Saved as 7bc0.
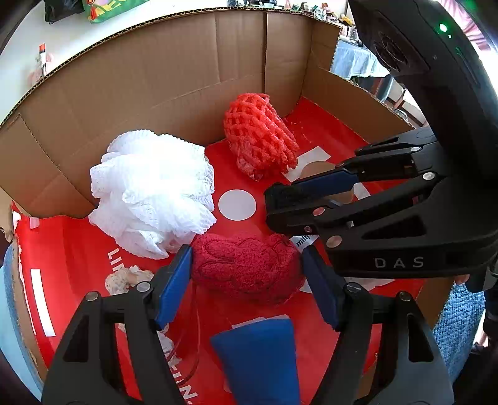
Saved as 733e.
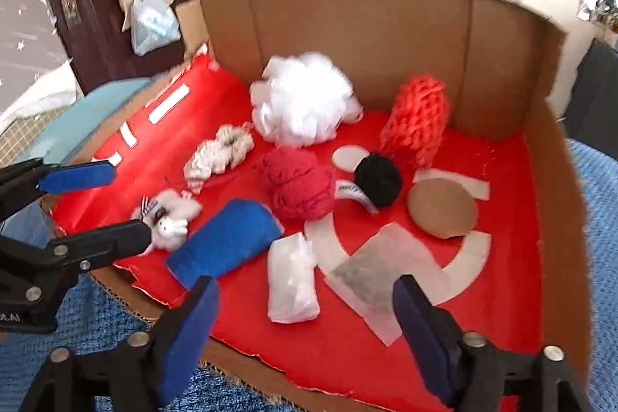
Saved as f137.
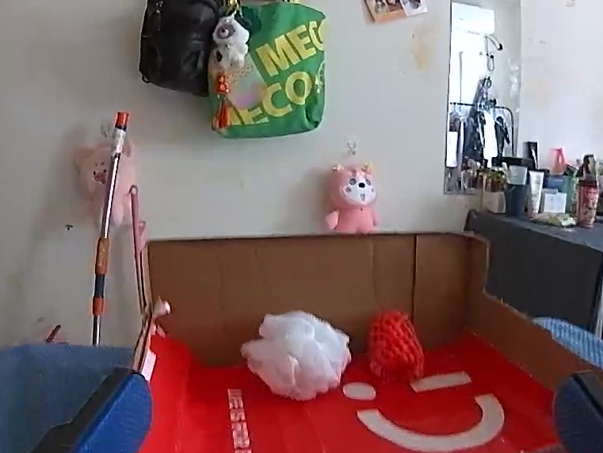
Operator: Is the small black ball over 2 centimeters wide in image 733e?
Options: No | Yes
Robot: Yes
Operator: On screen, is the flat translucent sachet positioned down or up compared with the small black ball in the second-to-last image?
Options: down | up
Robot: down
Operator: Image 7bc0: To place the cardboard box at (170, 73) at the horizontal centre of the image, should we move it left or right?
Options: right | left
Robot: right
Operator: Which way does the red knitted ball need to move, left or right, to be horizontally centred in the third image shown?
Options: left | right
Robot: left
